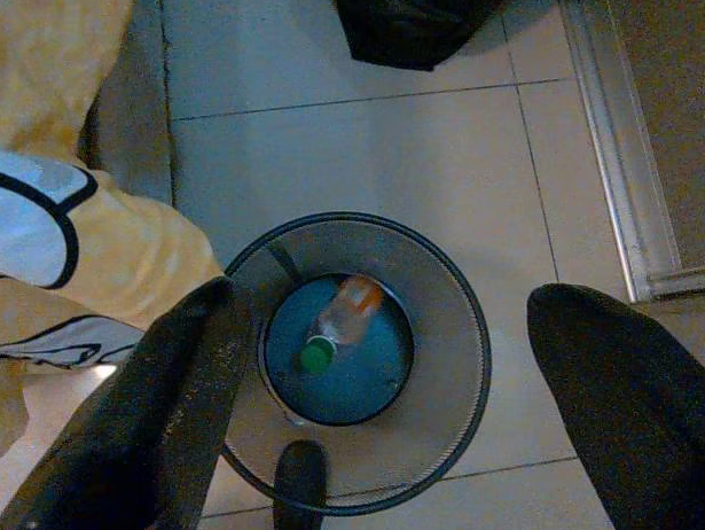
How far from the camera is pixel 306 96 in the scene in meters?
0.718

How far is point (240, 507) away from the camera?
67.2 cm

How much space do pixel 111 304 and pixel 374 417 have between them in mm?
409

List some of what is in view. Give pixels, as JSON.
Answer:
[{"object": "clear plastic bottle", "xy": [339, 319]}, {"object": "round black mesh waste bin", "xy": [471, 332]}]

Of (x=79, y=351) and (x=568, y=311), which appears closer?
(x=568, y=311)

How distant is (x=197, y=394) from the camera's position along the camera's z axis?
71mm

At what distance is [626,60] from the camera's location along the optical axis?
0.686 m

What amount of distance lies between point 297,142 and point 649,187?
20.70 inches

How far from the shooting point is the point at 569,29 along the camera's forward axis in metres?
0.742

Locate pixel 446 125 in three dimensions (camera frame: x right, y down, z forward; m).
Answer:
(0.145, -0.215, 0.715)

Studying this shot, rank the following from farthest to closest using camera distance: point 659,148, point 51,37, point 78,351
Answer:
1. point 659,148
2. point 78,351
3. point 51,37

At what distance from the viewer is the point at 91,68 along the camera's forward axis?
31.2 centimetres

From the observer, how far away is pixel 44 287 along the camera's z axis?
234mm

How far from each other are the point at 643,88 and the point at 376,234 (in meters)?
0.481

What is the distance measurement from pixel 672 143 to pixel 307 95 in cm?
52.6

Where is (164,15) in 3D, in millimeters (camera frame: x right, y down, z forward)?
(-295, -391, 723)

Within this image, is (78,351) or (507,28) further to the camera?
(507,28)

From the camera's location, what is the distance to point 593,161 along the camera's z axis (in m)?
0.723
